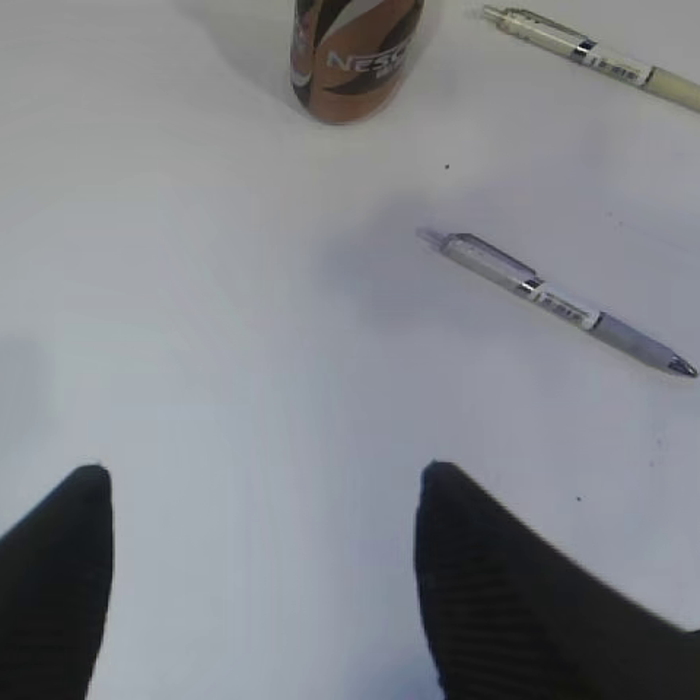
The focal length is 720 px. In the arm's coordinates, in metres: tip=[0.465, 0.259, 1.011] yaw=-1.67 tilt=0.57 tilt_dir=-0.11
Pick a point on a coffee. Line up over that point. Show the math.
Coffee: at (356, 56)
Where the gripper would land: (255, 488)
Error right in the picture ≈ 0.042 m
Error up in the picture ≈ 0.189 m
Picture right, in the arm's axes = (cos(yaw), sin(yaw)) = (cos(-1.67), sin(-1.67)) = (-0.099, -0.995)
Picture up, in the arm's axes = (-sin(yaw), cos(yaw)) = (0.995, -0.099)
Move = error right × picture right + error up × picture up = 0.042 × (-0.099, -0.995) + 0.189 × (0.995, -0.099) = (0.184, -0.061) m
Goal = tip + move = (0.465, 0.259) + (0.184, -0.061) = (0.649, 0.198) m
Length of the move = √(0.184² + (-0.061)²) = 0.194 m
Already lined up (within 0.02 m)? 0.194 ≥ 0.02, so no
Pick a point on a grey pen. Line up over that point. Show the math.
Grey pen: at (557, 305)
Where the gripper would land: (255, 488)
Error right in the picture ≈ 0.150 m
Error up in the picture ≈ 0.091 m
Picture right, in the arm's axes = (cos(yaw), sin(yaw)) = (cos(-1.67), sin(-1.67)) = (-0.099, -0.995)
Picture up, in the arm's axes = (-sin(yaw), cos(yaw)) = (0.995, -0.099)
Move = error right × picture right + error up × picture up = 0.150 × (-0.099, -0.995) + 0.091 × (0.995, -0.099) = (0.076, -0.158) m
Goal = tip + move = (0.465, 0.259) + (0.076, -0.158) = (0.541, 0.101) m
Length of the move = √(0.076² + (-0.158)²) = 0.175 m
Already lined up (within 0.02 m)? 0.175 ≥ 0.02, so no
